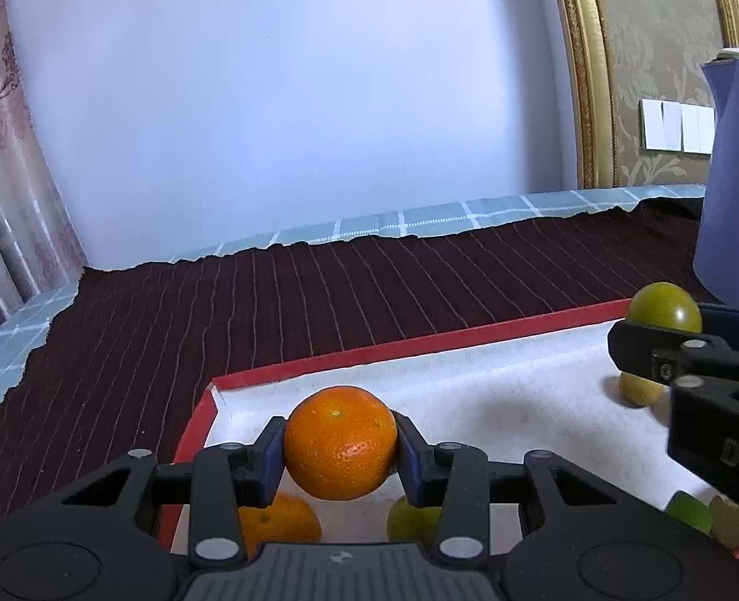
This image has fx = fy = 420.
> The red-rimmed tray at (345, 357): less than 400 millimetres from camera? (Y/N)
Y
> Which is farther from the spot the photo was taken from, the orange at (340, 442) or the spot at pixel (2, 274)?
The spot at pixel (2, 274)
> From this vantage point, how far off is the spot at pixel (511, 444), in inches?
About 8 inches
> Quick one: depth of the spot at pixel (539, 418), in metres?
About 0.22 metres
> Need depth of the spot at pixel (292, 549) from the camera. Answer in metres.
About 0.06 metres
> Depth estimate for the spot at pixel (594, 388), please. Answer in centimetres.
About 23 centimetres
